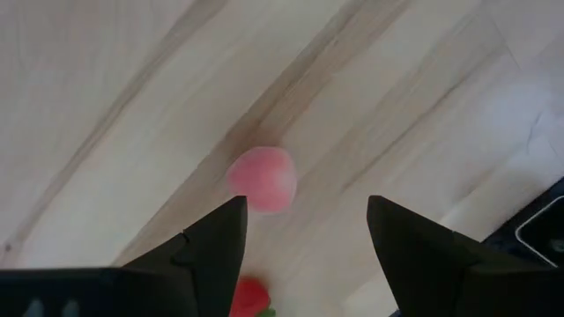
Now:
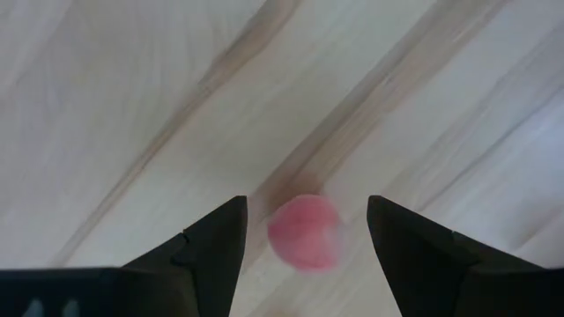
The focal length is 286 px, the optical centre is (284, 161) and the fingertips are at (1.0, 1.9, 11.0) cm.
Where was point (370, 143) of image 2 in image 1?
[321, 100]
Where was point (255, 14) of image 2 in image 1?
out of view
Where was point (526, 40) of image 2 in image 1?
[452, 13]
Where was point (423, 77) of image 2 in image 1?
[365, 41]
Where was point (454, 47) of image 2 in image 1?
[391, 16]
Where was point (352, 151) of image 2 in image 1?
[305, 106]
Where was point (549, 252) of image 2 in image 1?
[483, 208]
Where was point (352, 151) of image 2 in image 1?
[305, 107]
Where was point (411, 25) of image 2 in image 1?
out of view
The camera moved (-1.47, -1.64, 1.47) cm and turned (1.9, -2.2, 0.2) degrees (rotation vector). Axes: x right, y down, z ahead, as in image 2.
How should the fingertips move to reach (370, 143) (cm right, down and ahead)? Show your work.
Match in image 1: (321, 100)
Lens distortion: small
Corrected for the turn = (321, 100) rotated by (-1.9, 2.2, -0.2) degrees = (332, 109)
Parallax in x = 332 − 370 = -38 px
Pixels from centre = 332 − 284 = 48 px
Depth = (focal length × move right − pixels from centre × move ahead) / parallax = (286 × (-1.47) − 48 × 1.47) / (-38) = (-420.42 − 70.56) / (-38) = -490.98 / (-38) = 12.9 cm
Right of the camera = (x − centre x) × depth / focal length = (370 − 284) × 12.9 / 286 = 3.9 cm
Down from the camera = (y − centre y) × depth / focal length = (143 − 161) × 12.9 / 286 = -0.8 cm
From the fingertips = (right, down, depth) − fingertips = (3.9, -0.8, 12.9) − (1.0, 1.9, 11.0) = (2.9, -2.7, 1.9) cm
Is that point where the fingertips would close? no
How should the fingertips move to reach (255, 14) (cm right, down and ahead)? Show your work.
Match in image 1: out of view, so can't triangulate
Depth by eye ≈ 10.2 cm
Right of the camera = (x − centre x) × depth / focal length = (255 − 284) × 10.2 / 286 = -1.0 cm
Down from the camera = (y − centre y) × depth / focal length = (14 − 161) × 10.2 / 286 = -5.2 cm
From the fingertips = (right, down, depth) − fingertips = (-1.0, -5.2, 10.2) − (1.0, 1.9, 11.0) = (-2.0, -7.1, -0.8) cm
Is that point where the fingertips would close? no
